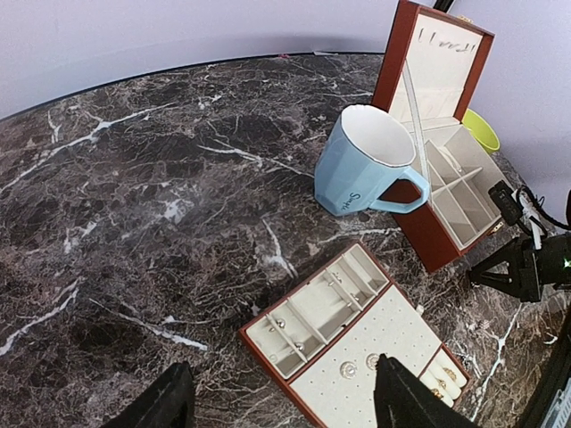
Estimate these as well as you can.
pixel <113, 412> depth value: 19.2 cm
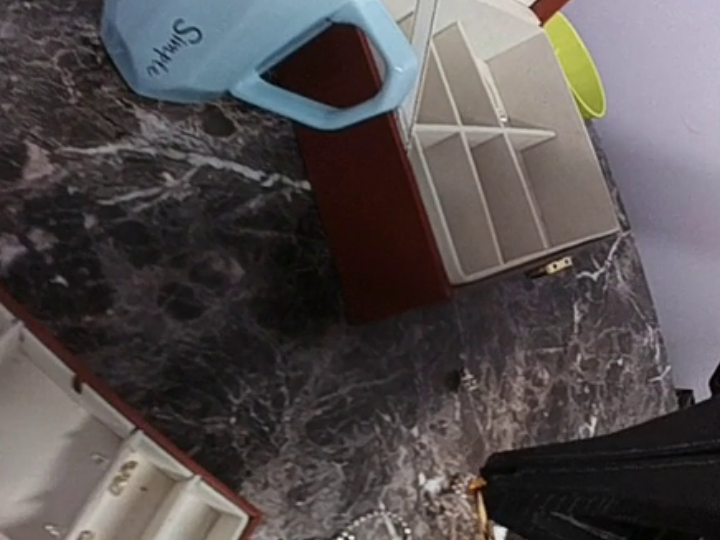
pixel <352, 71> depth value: 24.0 cm
